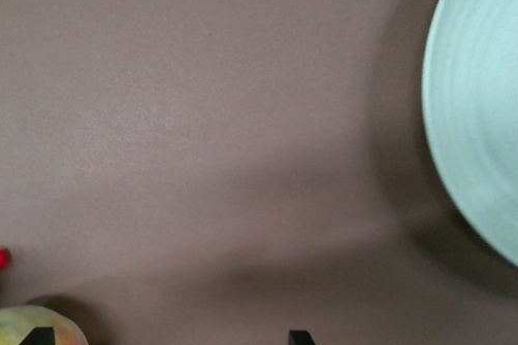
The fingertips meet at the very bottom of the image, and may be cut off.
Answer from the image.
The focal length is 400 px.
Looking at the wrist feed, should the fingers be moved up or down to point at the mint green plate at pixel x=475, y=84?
In image space, the end effector points at the mint green plate after moving up.
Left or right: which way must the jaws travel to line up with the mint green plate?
With the gripper as reference, the mint green plate sits to the right.
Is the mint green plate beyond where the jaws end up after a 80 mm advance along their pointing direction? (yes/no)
No
